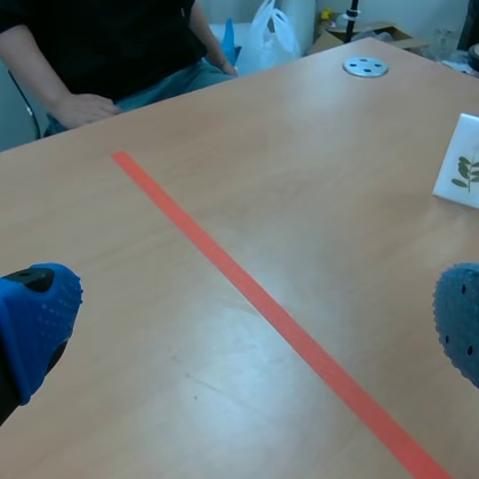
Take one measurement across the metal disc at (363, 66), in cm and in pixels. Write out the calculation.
Actual size ~ 7.9 cm
Opposite edges: (343, 66), (388, 66)
Size in pixels = 388 - 343 = 45 px
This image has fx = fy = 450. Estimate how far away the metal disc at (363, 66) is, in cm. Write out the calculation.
Depth = focal length * actual size / size in pixels = 450 * 7.9 / 45 = 79.0 cm
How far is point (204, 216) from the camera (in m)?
0.506
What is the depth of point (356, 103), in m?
0.695
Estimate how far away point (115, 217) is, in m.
0.508
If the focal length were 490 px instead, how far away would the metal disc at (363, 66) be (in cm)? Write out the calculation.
Depth = focal length * actual size / size in pixels = 490 * 7.9 / 45 = 86.0 cm
